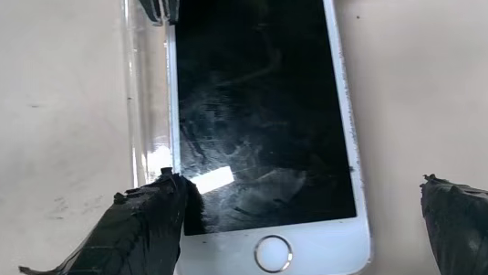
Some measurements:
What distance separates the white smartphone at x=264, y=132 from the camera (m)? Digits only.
0.105
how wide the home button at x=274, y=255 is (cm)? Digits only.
1.0
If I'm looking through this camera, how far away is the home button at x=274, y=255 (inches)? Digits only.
3.8
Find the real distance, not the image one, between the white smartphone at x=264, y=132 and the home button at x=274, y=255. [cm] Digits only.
3.5
